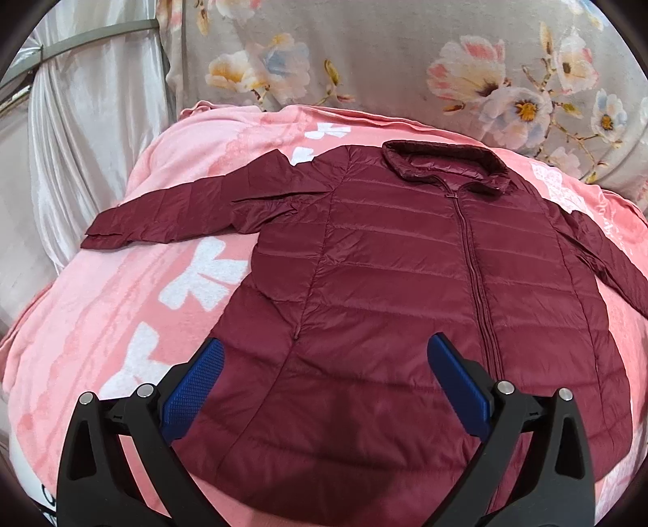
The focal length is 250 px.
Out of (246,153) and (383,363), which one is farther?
(246,153)

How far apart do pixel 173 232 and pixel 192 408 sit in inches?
12.74

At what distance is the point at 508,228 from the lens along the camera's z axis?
288 millimetres

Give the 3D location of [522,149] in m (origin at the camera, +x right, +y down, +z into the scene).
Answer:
(0.534, -0.308, 0.458)

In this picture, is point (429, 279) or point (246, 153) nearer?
point (429, 279)

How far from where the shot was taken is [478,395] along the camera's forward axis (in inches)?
2.45

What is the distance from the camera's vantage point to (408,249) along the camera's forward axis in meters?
0.268

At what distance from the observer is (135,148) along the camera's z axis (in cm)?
43.3

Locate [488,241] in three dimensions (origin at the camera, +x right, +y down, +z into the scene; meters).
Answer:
(0.216, -0.030, 0.275)

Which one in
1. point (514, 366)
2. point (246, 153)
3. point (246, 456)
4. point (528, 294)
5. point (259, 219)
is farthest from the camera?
point (246, 153)

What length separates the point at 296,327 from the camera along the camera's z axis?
0.209 m

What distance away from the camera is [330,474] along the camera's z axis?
4.53 inches

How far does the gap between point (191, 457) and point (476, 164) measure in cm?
57.4

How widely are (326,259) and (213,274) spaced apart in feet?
0.438

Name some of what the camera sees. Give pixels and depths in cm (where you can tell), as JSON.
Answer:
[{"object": "pink blanket", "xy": [101, 324]}, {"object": "dark red quilted jacket", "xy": [405, 283], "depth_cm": 23.4}]

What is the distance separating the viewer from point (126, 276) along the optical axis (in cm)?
27.4

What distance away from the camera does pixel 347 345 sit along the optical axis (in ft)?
0.624

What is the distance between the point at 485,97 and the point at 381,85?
243 millimetres
